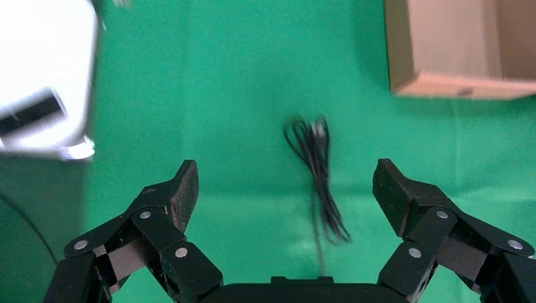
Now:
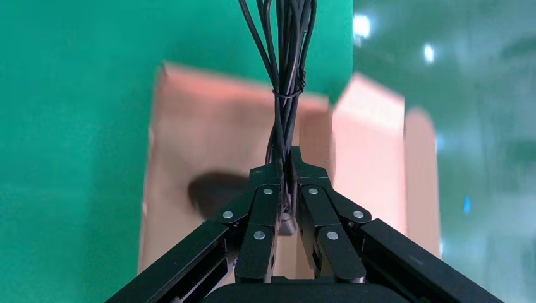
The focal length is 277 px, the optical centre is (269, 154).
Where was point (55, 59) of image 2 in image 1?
out of view
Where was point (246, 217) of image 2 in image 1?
on the gripper
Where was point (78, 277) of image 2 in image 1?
[341, 56]
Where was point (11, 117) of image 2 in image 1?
out of view
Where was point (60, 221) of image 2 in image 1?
[326, 23]
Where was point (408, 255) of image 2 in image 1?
on the gripper
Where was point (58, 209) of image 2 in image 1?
[324, 16]
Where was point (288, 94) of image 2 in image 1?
moved
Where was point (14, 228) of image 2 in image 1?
[306, 25]
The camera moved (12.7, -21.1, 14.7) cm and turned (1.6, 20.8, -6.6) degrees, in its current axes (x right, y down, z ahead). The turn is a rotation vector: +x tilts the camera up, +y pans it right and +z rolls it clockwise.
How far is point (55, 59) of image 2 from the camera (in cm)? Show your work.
In image 1: out of view, so can't triangulate
Depth ≈ 22.7 cm
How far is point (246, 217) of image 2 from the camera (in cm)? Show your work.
In image 1: it moves with the camera, so can't triangulate
Depth ≈ 10.3 cm
